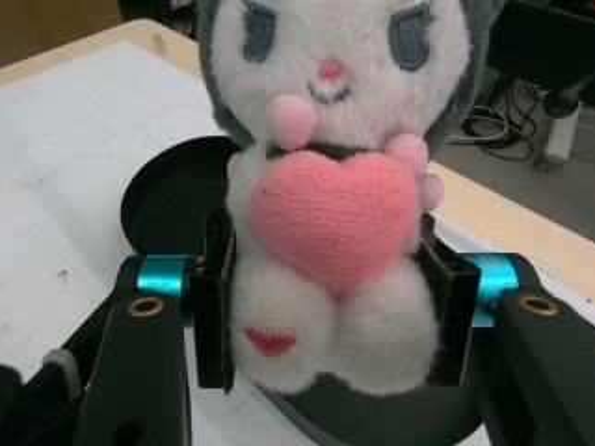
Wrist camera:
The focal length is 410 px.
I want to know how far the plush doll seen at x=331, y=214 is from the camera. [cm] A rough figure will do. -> The depth is 7 cm.
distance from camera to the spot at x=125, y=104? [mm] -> 436 mm or so.
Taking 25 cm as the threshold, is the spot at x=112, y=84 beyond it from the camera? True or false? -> true
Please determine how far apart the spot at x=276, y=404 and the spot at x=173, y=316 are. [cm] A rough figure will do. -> It's about 19 cm.
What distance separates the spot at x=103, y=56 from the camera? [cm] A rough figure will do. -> The spot at x=103, y=56 sits about 51 cm away.
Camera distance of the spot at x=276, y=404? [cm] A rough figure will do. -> Estimated at 23 cm.
